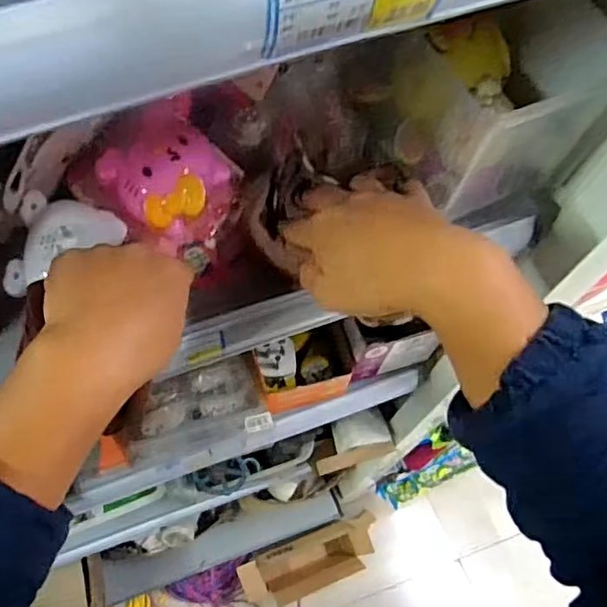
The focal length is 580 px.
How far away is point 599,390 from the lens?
30.4 cm

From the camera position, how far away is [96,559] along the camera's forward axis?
3.151ft

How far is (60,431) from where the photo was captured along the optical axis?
0.28 meters

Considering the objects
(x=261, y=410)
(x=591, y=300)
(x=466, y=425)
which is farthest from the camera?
(x=591, y=300)

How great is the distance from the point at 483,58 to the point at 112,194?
0.29 meters

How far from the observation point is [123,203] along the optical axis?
0.41 metres

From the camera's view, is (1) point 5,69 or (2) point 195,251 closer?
(1) point 5,69

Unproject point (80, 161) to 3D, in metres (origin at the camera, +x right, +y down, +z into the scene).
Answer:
(-0.167, -0.101, 0.437)

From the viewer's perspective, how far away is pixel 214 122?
0.47 m

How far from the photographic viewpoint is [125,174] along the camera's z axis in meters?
0.41

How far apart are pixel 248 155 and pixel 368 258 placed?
0.546 ft

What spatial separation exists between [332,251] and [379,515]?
1.23 meters

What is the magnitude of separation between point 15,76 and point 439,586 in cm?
150.2

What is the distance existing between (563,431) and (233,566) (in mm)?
1170

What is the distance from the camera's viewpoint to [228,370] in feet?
2.19

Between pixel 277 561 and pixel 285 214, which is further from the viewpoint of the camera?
pixel 277 561

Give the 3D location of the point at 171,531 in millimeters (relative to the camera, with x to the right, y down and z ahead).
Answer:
(-271, 466, 1085)

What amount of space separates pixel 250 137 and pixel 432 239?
0.645 feet

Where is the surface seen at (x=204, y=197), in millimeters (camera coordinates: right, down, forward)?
(-73, -69, 420)

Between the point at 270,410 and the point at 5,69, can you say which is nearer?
the point at 5,69

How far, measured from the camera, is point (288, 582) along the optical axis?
126.5 centimetres

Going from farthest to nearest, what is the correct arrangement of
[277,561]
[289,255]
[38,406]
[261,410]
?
1. [277,561]
2. [261,410]
3. [289,255]
4. [38,406]

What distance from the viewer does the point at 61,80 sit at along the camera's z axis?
8.43 inches
